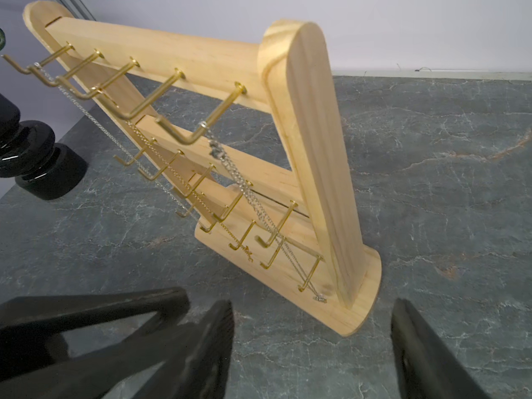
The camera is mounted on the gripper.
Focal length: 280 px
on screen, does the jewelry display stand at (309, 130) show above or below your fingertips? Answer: above
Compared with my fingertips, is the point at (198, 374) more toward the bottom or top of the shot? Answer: bottom
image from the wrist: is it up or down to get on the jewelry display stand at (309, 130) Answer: up
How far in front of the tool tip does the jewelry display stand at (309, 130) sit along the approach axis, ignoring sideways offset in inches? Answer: about 1.7 inches
